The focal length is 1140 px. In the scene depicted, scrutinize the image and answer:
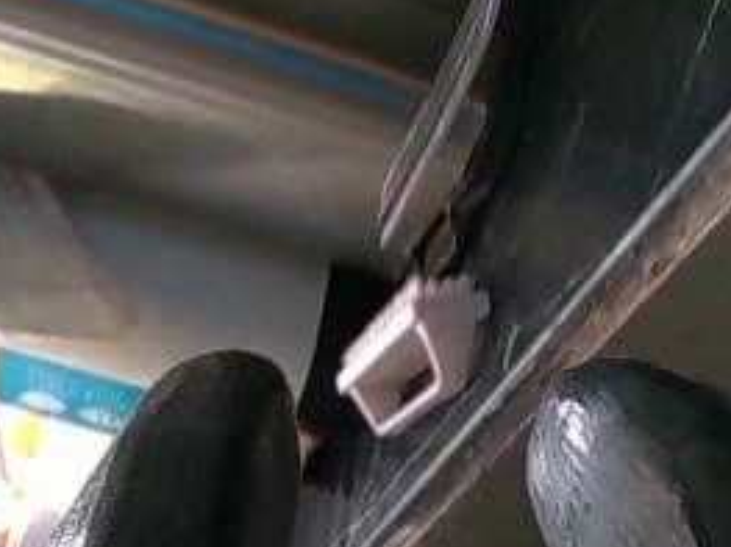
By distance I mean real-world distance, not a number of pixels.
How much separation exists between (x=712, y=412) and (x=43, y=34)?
0.33 metres

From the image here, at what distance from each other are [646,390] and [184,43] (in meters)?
0.30

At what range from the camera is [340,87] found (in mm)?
375

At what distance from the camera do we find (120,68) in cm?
37.0

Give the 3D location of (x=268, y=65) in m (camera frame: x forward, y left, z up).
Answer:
(0.372, 0.033, 0.069)

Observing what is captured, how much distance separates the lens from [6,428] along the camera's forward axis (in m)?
0.51

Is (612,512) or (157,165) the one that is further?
(157,165)

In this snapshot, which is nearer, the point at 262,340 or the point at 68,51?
the point at 68,51

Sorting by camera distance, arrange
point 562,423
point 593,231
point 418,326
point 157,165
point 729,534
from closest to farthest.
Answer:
point 729,534
point 562,423
point 593,231
point 418,326
point 157,165

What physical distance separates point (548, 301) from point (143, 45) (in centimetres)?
16.2

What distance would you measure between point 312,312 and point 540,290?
15.8cm

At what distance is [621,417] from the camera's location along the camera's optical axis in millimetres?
86

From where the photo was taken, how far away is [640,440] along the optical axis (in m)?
0.08

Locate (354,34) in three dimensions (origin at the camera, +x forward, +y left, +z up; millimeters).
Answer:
(378, 4, 80)

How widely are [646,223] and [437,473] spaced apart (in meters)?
0.13

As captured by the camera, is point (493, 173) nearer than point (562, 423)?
No

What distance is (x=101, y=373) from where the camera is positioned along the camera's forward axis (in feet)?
1.44

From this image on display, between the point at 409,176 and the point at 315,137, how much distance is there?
3.5cm

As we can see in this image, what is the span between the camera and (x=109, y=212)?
1.433 ft

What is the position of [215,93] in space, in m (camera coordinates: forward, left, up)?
(0.373, 0.050, 0.060)

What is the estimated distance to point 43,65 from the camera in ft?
1.23

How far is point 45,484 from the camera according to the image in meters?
0.51

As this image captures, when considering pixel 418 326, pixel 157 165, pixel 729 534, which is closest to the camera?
pixel 729 534
